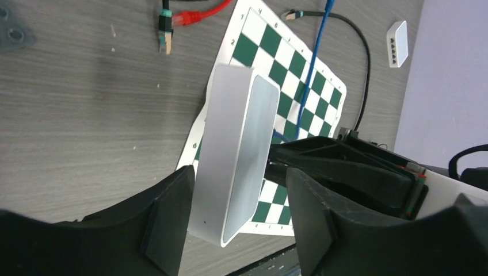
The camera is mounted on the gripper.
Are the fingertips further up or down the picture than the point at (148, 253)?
up
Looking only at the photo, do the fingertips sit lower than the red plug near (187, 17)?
yes
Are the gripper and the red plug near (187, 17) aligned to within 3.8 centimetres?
no
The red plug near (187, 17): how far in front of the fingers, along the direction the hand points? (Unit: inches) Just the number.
7.8
